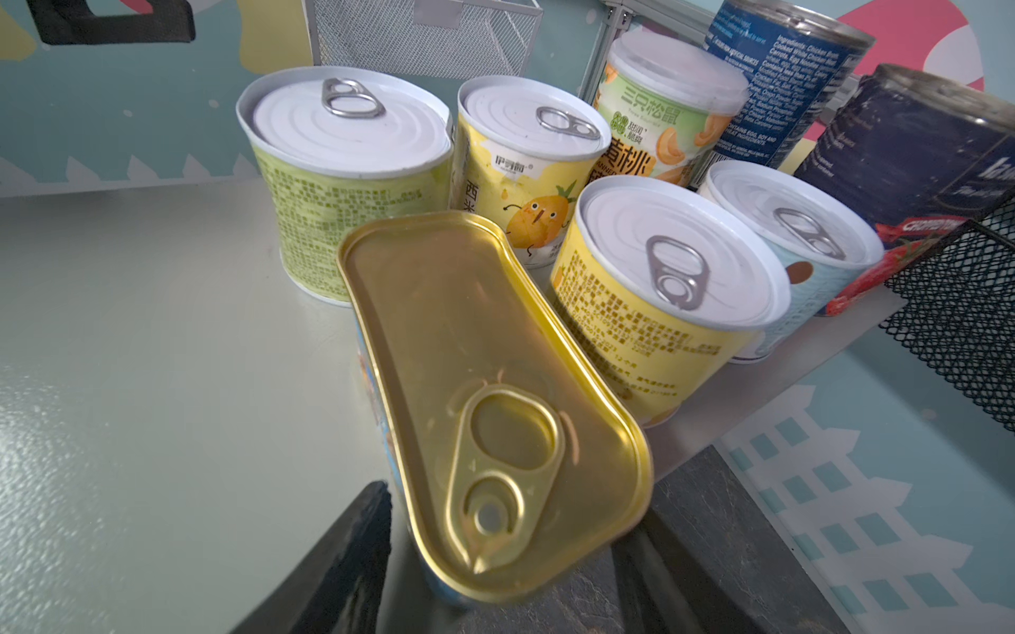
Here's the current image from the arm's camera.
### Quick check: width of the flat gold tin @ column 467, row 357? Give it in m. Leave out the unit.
0.053

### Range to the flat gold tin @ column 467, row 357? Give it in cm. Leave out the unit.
9.1

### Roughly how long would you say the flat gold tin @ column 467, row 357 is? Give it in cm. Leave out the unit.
9.9

